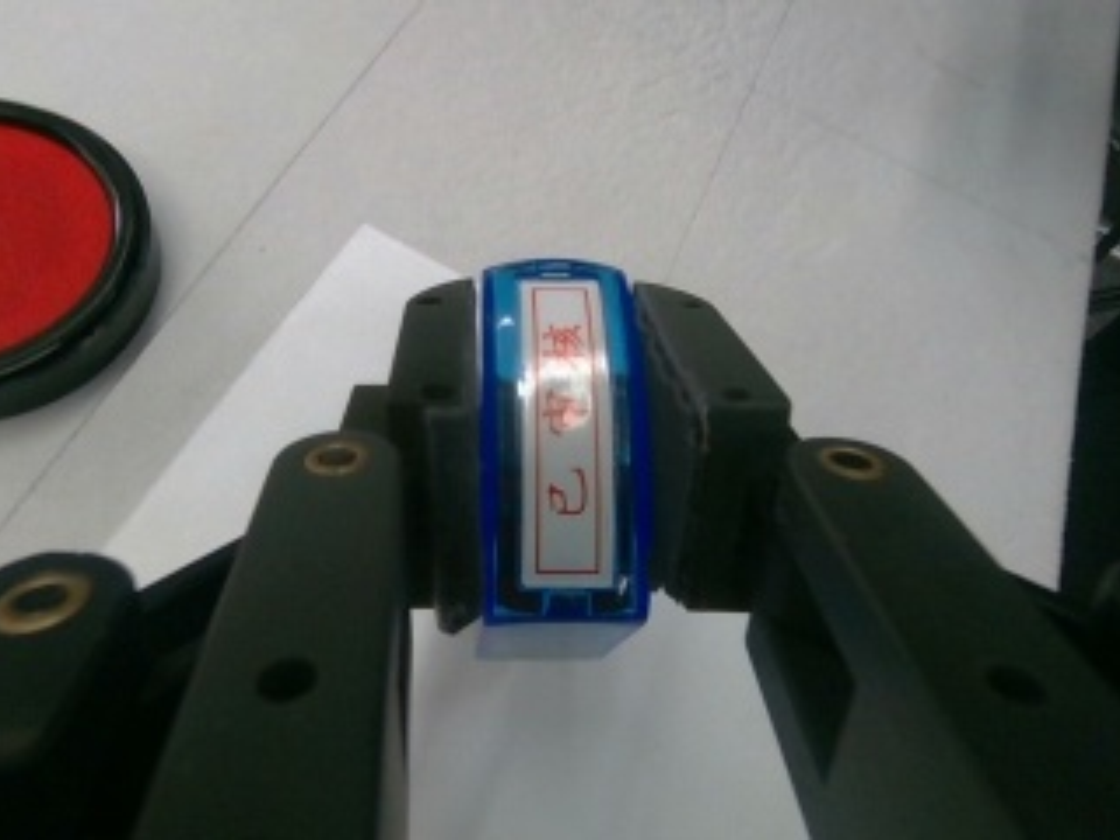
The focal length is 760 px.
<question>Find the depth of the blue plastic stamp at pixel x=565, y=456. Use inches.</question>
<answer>3.5 inches</answer>
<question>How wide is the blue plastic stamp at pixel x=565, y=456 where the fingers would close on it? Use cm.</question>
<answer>1.9 centimeters</answer>
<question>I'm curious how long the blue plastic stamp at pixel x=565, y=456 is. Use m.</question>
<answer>0.051 meters</answer>
